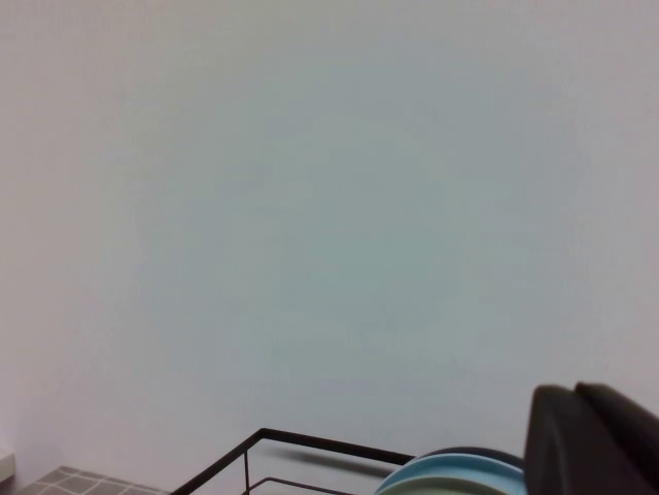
Depth-wise, the surface at (x=88, y=22) or the surface at (x=564, y=416): which comes first? Return JSON.

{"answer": "surface at (x=564, y=416)"}

Depth-wise, the surface at (x=141, y=469) or the surface at (x=262, y=32): which comes first? Return JSON.

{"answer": "surface at (x=262, y=32)"}

Depth-wise, the surface at (x=42, y=262) or the surface at (x=231, y=101): which comes first? Return JSON.

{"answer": "surface at (x=231, y=101)"}

What's the camera's distance to the surface at (x=346, y=221)? (in metres) Return JSON.

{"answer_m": 0.614}

distance the surface at (x=564, y=416) and the surface at (x=42, y=262)
(in metres) Return JSON.

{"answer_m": 0.800}

